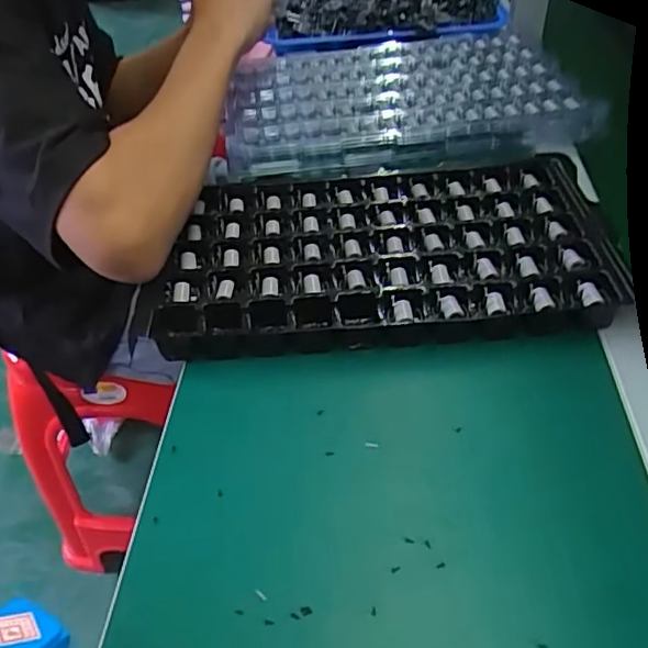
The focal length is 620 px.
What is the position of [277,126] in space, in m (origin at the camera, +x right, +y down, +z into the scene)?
(-0.047, -0.197, 0.623)

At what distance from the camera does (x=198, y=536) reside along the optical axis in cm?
35.7

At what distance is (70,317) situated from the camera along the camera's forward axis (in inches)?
25.64

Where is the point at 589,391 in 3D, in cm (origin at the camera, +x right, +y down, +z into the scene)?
(17.2, 4.4, 40.5)

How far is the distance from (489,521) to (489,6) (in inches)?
27.86

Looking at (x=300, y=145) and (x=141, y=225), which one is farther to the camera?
(x=300, y=145)

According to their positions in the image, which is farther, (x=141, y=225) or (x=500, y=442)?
(x=141, y=225)

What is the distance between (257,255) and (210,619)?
0.275 m

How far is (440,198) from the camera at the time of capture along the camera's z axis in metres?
0.536

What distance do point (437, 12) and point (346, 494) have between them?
0.662m

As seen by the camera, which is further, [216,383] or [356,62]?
[356,62]

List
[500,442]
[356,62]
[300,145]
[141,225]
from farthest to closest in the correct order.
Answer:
[356,62] → [300,145] → [141,225] → [500,442]

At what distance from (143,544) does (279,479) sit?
85 mm

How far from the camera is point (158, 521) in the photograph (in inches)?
14.44

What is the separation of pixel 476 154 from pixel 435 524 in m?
0.385

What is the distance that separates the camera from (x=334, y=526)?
354 mm

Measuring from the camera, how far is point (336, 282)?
0.472m

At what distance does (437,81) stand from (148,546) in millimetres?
548

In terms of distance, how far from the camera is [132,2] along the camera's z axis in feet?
7.764

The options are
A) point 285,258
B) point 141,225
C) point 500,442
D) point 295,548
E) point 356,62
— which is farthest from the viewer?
point 356,62

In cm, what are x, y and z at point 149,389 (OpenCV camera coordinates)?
(-22.0, 8.3, 79.0)

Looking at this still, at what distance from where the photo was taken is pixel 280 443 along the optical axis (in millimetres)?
399

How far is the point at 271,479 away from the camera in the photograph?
37.8cm
